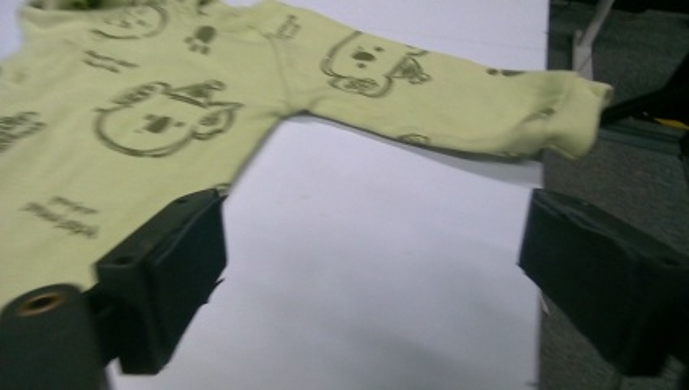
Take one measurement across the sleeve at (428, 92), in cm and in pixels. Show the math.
Actual size ~ 19.1 cm
Edge pixels: (282, 59), (596, 131)
Size in the image = sqrt((596 - 282)**2 + (131 - 59)**2) = 322 px
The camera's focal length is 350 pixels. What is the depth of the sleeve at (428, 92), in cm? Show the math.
Distance = focal length * actual size / size in the image = 350 * 19.1 / 322 = 20.8 cm
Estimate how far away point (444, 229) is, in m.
0.157
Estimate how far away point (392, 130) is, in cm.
19.6
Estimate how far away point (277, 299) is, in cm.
14.0
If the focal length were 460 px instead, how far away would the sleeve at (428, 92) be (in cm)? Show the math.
Distance = focal length * actual size / size in the image = 460 * 19.1 / 322 = 27.3 cm
